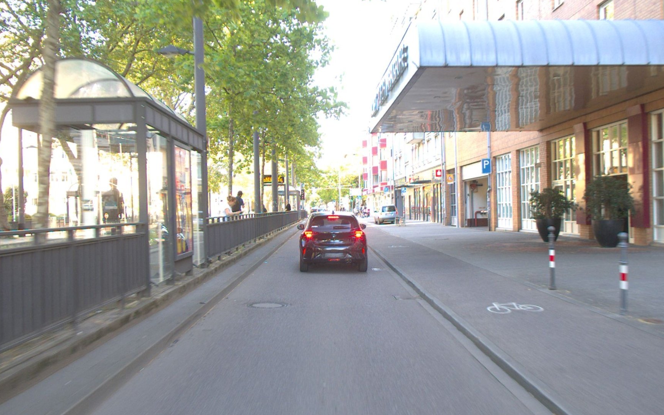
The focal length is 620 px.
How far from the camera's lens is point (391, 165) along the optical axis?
7658 centimetres

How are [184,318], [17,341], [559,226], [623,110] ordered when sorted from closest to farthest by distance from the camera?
[17,341] → [184,318] → [623,110] → [559,226]

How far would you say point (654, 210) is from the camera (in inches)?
717

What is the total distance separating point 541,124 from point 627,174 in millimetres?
4823

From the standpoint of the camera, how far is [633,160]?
61.5 feet

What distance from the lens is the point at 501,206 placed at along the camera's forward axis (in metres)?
33.0

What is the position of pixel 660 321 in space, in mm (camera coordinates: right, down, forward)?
(4129, 1364, 7709)

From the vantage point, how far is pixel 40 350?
5.24 meters

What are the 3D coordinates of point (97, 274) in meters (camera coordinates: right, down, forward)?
(-2.48, 0.67, 6.54)

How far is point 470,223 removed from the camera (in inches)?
1631

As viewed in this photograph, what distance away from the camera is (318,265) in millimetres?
14540

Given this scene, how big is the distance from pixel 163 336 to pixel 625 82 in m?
14.0

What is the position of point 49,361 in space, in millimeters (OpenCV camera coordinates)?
(-2307, 1197, 5069)

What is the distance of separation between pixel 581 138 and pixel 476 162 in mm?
15042

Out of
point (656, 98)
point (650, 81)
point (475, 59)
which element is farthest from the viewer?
point (656, 98)

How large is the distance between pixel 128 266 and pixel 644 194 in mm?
15890

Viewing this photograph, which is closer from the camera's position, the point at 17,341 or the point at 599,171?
the point at 17,341

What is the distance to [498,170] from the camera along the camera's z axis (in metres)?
33.6

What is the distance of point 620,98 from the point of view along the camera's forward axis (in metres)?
18.6

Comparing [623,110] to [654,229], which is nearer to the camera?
[654,229]

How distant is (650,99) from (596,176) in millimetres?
2575

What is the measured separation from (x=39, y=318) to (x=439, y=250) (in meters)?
16.6

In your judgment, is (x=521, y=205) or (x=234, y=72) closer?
(x=234, y=72)
